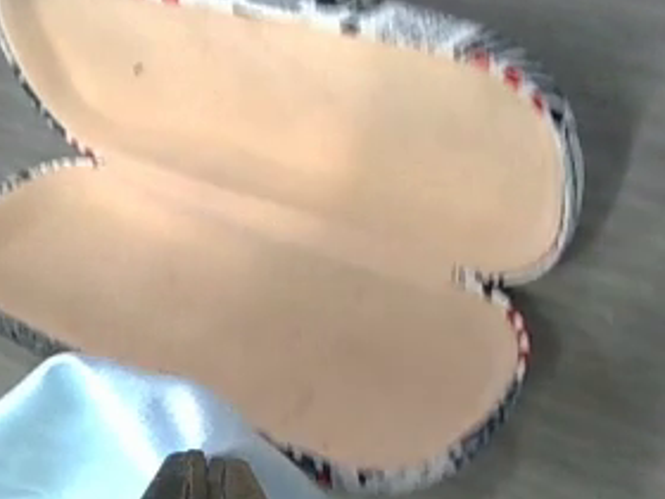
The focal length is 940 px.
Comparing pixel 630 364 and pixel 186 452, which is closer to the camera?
pixel 186 452

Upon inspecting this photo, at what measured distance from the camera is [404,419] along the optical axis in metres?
0.20

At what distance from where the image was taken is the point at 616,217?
20.6cm

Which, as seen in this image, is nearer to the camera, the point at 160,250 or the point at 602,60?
the point at 602,60

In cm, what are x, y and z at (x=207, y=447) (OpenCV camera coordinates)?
(-2.1, 3.3, 15.1)

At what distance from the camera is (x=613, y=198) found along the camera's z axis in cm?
20.6

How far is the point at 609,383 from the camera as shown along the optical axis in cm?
20.5

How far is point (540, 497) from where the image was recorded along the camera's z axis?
0.692 feet

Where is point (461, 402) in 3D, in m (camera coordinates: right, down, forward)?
(0.027, 0.032, 0.195)

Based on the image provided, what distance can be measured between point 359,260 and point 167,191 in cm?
6.1

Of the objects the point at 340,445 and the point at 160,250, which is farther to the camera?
the point at 160,250

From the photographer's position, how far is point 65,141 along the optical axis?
0.29 meters

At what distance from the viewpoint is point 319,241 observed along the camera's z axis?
23.4cm

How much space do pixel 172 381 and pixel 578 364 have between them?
9.4 centimetres

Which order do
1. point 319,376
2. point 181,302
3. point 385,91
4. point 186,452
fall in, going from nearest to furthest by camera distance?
point 186,452
point 385,91
point 319,376
point 181,302

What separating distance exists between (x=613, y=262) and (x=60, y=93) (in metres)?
0.15

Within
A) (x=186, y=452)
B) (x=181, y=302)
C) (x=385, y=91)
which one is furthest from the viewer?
(x=181, y=302)

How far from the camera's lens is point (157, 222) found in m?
0.26

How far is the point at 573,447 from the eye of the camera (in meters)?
0.21

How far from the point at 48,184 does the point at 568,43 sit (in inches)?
5.69

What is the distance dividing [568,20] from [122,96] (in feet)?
0.37

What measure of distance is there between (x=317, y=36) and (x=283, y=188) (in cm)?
5.5

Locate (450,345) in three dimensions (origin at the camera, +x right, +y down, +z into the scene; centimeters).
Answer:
(2.5, 2.1, 20.8)
